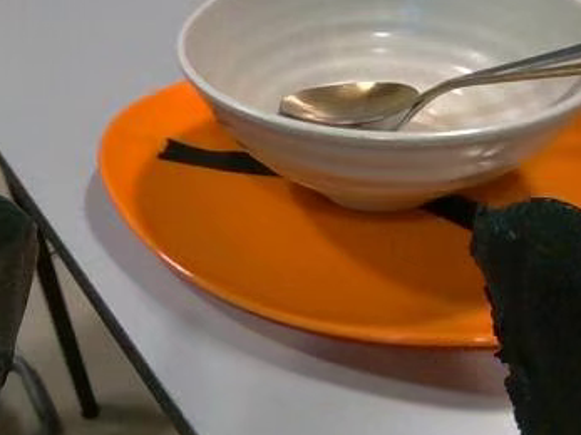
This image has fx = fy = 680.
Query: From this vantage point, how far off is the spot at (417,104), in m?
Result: About 0.265 metres from the camera.
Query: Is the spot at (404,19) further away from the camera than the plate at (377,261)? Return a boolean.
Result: True
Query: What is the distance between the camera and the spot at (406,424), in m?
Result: The spot at (406,424) sits about 0.207 metres away.
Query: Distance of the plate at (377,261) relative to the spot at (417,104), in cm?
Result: 6.3 centimetres or so.
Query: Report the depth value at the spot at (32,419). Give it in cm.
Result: The spot at (32,419) sits about 95.7 centimetres away.
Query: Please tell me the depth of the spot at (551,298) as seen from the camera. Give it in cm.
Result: Estimated at 8.3 centimetres.
